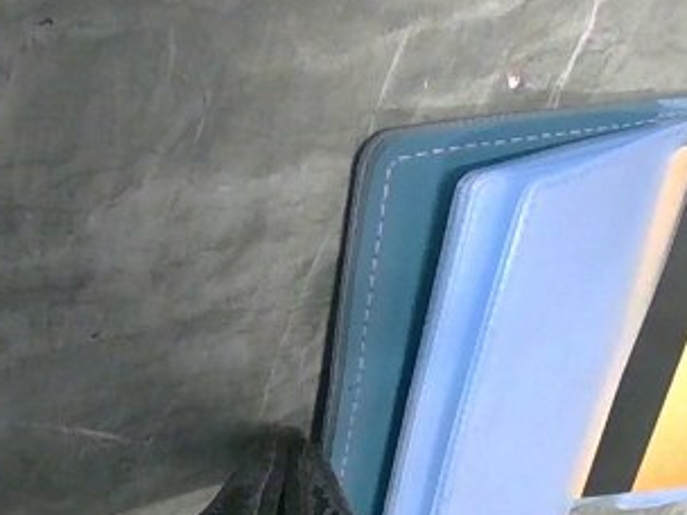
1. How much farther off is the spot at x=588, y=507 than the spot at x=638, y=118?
by 7.7 centimetres
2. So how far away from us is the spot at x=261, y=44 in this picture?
I'd say 10.9 centimetres.
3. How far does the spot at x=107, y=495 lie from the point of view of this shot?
Roughly 13.4 centimetres.
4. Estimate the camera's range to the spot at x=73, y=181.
Looks like 10.5 centimetres.
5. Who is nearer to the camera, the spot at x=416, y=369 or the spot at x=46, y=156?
The spot at x=46, y=156 sits closer.
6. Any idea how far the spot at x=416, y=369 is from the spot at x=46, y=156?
6.7 centimetres
